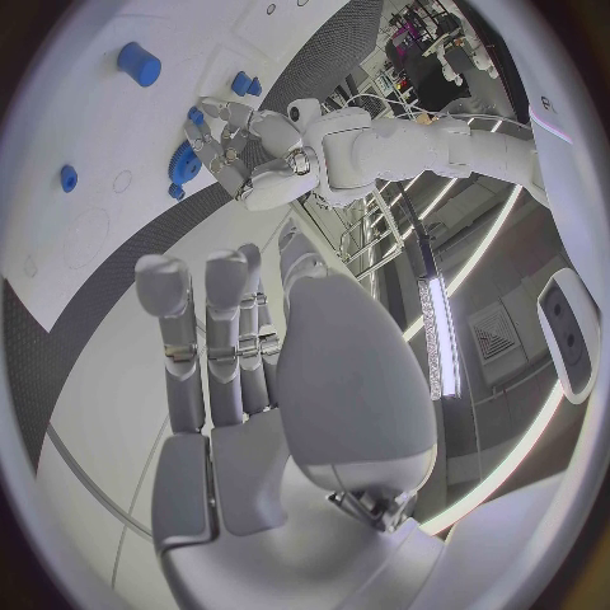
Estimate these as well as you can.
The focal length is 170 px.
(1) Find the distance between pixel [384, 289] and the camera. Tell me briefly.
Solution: Depth: 223.9 cm.
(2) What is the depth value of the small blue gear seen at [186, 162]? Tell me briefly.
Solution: Around 17.4 cm.
